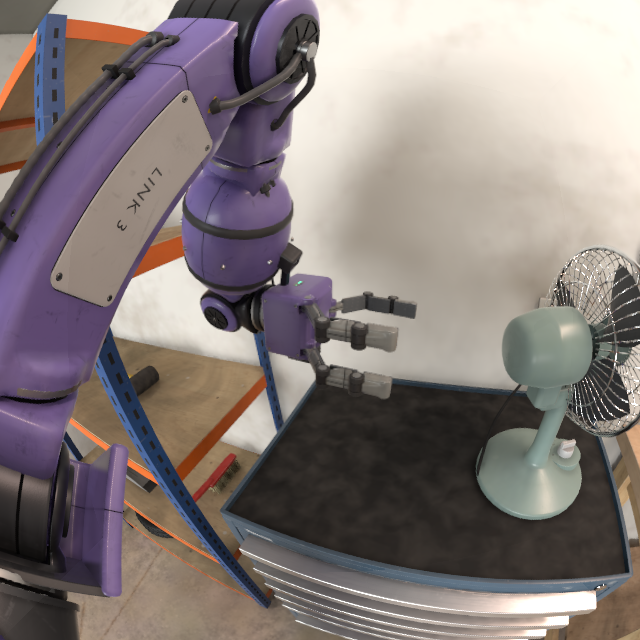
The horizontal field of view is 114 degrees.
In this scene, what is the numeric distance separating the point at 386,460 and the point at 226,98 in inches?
22.72

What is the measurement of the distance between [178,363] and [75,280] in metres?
0.92

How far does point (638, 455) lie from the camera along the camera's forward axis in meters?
0.44

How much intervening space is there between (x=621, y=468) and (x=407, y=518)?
68.3cm

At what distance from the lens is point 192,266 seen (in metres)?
0.33

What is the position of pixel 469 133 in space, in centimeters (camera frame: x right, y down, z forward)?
(27.2, -33.9, 47.3)

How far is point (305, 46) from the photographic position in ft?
0.52

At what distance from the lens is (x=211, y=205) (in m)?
0.27

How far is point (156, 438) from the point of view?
522 millimetres

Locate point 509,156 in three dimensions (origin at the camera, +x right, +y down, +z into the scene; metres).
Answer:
(0.344, -0.297, 0.461)

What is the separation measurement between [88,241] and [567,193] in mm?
680

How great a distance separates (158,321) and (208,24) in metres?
1.07

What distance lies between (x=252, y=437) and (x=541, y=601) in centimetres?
102.6

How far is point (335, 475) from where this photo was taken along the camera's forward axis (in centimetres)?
52.4

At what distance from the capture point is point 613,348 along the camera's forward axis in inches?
13.08

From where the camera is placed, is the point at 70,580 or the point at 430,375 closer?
the point at 70,580

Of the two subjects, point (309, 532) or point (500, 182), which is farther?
point (500, 182)

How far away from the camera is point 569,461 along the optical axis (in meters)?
0.40

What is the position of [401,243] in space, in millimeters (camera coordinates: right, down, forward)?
(163, -153, 618)

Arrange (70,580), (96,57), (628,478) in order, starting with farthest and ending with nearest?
(628,478) > (96,57) > (70,580)

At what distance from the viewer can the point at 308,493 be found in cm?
49.3

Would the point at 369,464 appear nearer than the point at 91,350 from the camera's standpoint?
No

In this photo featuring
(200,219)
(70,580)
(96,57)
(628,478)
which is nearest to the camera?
(70,580)
